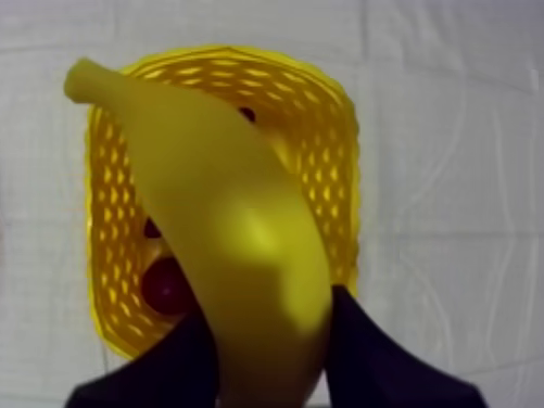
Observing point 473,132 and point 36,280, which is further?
point 473,132

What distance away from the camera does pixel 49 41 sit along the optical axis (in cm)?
33.5

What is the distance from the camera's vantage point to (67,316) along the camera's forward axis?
343mm

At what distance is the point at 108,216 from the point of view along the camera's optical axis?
273 mm

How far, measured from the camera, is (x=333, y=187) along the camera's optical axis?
31.0 centimetres

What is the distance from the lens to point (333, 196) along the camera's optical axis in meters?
0.31

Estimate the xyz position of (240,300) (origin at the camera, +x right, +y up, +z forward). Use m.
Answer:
(-0.007, -0.022, 0.096)

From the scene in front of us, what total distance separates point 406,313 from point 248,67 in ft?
0.92

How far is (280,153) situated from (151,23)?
0.17m

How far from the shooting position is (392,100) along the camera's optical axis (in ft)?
1.28

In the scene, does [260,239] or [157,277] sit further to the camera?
[157,277]

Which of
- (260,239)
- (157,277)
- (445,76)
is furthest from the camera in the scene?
(445,76)

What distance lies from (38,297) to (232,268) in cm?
32.7

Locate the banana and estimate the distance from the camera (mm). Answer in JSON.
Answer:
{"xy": [216, 206], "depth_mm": 94}

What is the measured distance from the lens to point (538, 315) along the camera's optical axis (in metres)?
0.43

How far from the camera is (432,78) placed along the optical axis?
0.40 m

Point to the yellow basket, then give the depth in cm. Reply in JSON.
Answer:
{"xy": [227, 55], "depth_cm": 26.8}

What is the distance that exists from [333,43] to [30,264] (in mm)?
350

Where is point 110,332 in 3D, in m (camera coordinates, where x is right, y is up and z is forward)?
(-0.107, -0.084, 0.253)
